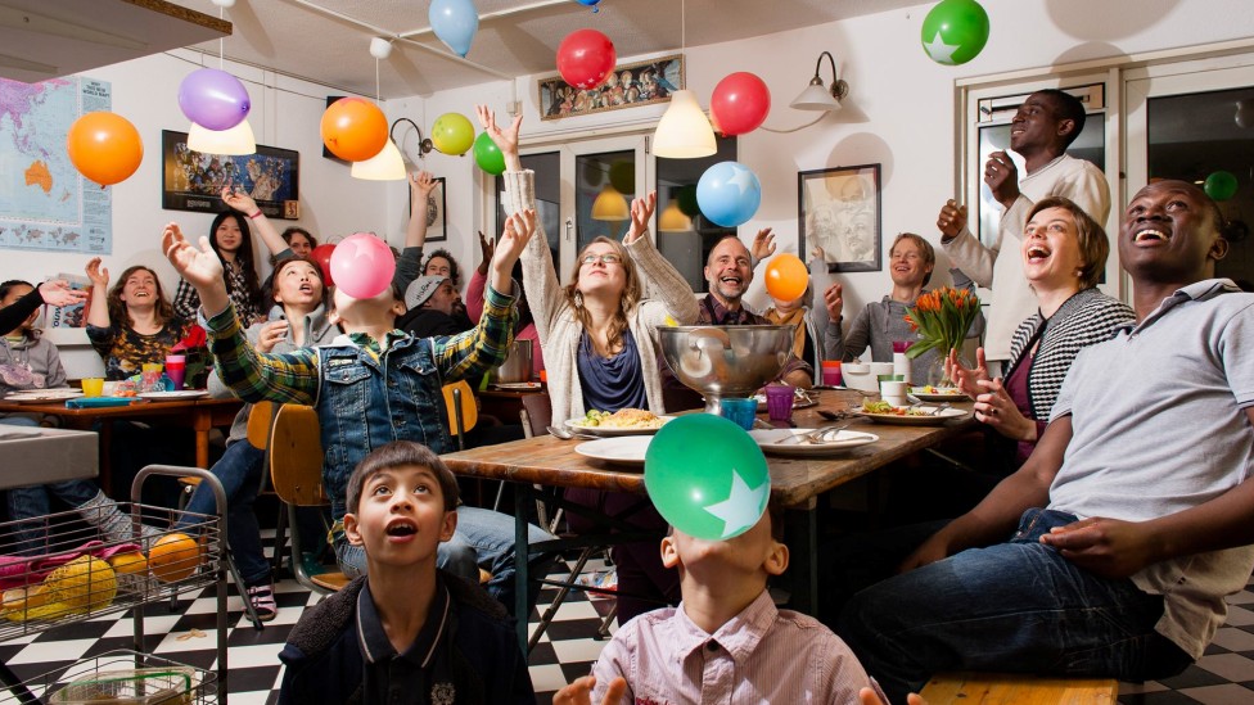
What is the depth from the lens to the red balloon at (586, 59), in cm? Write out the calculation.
Edge pixels: (586, 28), (586, 90)
Real size across the line of sight: about 31.8 cm
Size in pixels = 90 - 28 = 62 px
Focal length: about 890 px
Distance from the camera = focal length * real size / size in pixels = 890 * 31.8 / 62 = 456.5 cm
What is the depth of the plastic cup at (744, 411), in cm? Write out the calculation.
Edge pixels: (720, 400), (767, 428)
Real size across the line of sight: about 11.0 cm
Size in pixels = sqrt((767 - 720)^2 + (428 - 400)^2) = 55 px
Distance from the camera = focal length * real size / size in pixels = 890 * 11.0 / 55 = 178.0 cm
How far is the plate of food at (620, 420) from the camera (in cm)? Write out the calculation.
Edge pixels: (565, 423), (675, 417)
Real size across the line of sight: about 23.4 cm
Size in pixels = sqrt((675 - 565)^2 + (423 - 417)^2) = 110 px
Distance from the camera = focal length * real size / size in pixels = 890 * 23.4 / 110 = 189.3 cm
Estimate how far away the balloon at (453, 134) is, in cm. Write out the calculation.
Edge pixels: (431, 134), (475, 134)
Real size across the line of sight: about 27.8 cm
Size in pixels = 475 - 431 = 44 px
Distance from the camera = focal length * real size / size in pixels = 890 * 27.8 / 44 = 562.3 cm
